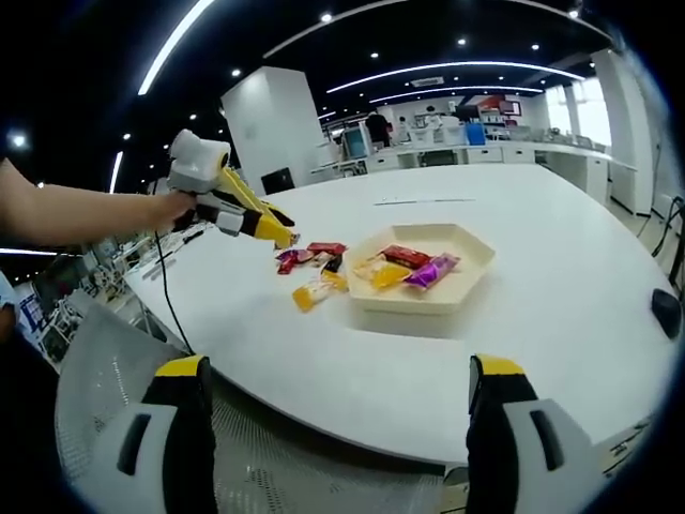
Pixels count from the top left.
> What's the camera depth reading for the spot at column 377, row 282 in feet? Roughly is fine. Use a full sentence.
The spot at column 377, row 282 has a depth from the camera of 1 ft.
> What's the camera depth reading for the spot at column 294, row 145 in feet? Roughly is fine. Use a full sentence.
The spot at column 294, row 145 has a depth from the camera of 9 ft.
> What's the camera depth reading for the spot at column 446, row 86 in feet? Roughly is fine. Use a full sentence.
The spot at column 446, row 86 has a depth from the camera of 14 ft.
> What's the camera depth reading for the spot at column 286, row 131 in feet? Roughly is fine. Use a full sentence.
The spot at column 286, row 131 has a depth from the camera of 9 ft.
> What's the camera depth reading for the spot at column 237, row 140 in feet? Roughly is fine. Use a full sentence.
The spot at column 237, row 140 has a depth from the camera of 9 ft.
> What's the camera depth reading for the spot at column 427, row 192 in feet? Roughly is fine. Use a full sentence.
The spot at column 427, row 192 has a depth from the camera of 2 ft.
> Find the real distance, not the image one, between the spot at column 446, row 86 and the spot at column 377, row 282. Answer in feet. Roughly is fine. Use a full sentence.
The actual distance between the spot at column 446, row 86 and the spot at column 377, row 282 is close to 22 ft.
